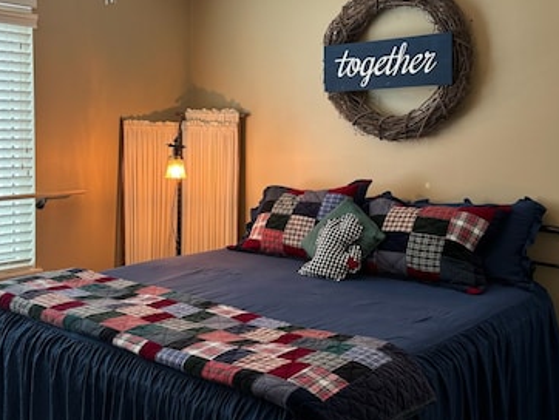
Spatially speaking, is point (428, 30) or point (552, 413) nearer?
point (552, 413)

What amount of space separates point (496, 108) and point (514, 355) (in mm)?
1178

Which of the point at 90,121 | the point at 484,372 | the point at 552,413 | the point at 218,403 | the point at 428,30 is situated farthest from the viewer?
the point at 90,121

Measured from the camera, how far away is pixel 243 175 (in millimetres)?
4119

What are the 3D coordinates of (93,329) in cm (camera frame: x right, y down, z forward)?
(-56, 36, 205)

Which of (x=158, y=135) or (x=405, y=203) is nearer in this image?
(x=405, y=203)

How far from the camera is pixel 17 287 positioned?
249cm

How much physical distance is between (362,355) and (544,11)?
6.17ft

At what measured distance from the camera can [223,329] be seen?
2064 mm

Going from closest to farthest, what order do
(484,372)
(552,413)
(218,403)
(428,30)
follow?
1. (218,403)
2. (484,372)
3. (552,413)
4. (428,30)

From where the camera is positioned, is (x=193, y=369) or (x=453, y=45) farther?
(x=453, y=45)

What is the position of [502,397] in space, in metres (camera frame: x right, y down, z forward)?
(0.78, 0.65, 2.31)

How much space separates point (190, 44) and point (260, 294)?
235cm

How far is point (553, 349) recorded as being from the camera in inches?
108

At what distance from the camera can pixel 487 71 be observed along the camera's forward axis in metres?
3.03

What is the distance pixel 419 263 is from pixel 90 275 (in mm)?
1358

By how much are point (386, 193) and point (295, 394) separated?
1.85 metres

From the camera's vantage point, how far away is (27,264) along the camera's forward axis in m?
3.66

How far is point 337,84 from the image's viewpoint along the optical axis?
3477mm

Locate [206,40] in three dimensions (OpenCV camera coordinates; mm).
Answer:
(-480, -1109, 4274)

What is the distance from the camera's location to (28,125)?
357 cm

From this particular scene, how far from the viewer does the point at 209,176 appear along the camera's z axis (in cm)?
401

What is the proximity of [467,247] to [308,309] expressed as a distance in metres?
0.79
